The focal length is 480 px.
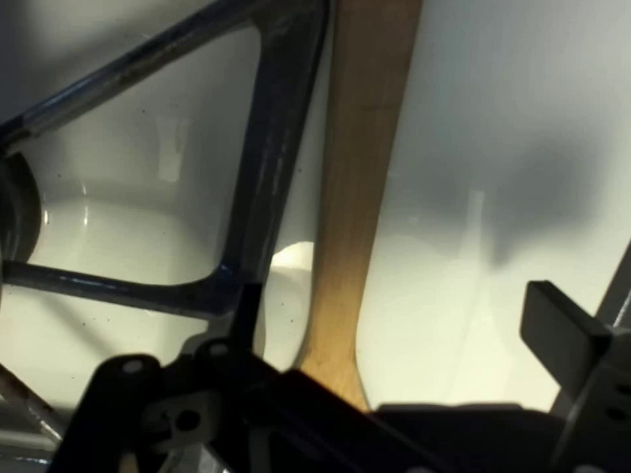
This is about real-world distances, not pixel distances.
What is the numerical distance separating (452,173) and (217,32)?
10.1 centimetres

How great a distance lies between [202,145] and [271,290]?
6.3cm

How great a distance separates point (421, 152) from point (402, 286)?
2.20 inches

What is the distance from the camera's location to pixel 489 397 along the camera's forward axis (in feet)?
0.735

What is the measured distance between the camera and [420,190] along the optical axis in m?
0.190

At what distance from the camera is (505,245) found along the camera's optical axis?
0.200 metres

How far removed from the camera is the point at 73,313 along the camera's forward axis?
0.205 meters

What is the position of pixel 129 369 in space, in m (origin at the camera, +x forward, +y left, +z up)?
(0.103, 0.040, -0.029)

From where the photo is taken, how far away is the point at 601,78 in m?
0.181

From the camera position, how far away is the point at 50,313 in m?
0.204

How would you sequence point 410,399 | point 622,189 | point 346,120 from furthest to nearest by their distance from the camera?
1. point 410,399
2. point 622,189
3. point 346,120

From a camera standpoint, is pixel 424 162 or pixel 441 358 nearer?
pixel 424 162

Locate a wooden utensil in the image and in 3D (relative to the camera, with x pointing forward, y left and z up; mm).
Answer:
(368,163), at (182, -20, 27)

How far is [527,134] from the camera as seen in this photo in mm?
186

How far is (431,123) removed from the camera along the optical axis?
0.182 meters

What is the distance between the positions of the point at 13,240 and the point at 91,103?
0.069m

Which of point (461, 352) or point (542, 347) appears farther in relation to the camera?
point (461, 352)

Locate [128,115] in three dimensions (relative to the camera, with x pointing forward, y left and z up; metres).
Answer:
(0.179, 0.070, 0.045)
